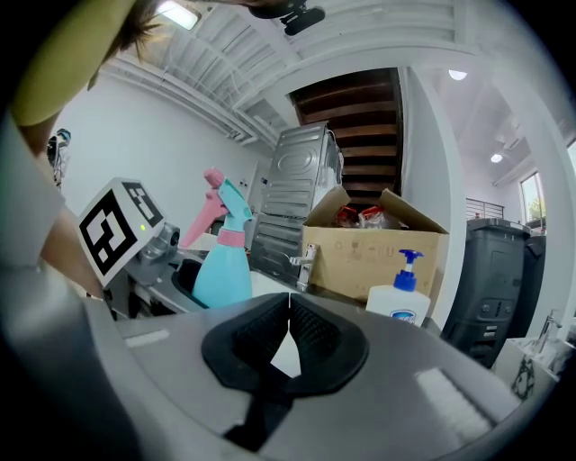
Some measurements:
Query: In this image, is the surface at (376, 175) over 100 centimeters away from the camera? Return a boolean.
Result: true
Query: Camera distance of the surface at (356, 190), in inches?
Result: 75.5 inches
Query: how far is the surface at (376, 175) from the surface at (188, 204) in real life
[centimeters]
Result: 275.7 centimeters
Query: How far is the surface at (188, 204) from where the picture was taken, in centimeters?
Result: 178.3 centimeters
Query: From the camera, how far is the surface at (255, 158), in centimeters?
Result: 260.2 centimeters
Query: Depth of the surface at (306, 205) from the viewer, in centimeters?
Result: 91.5 centimeters
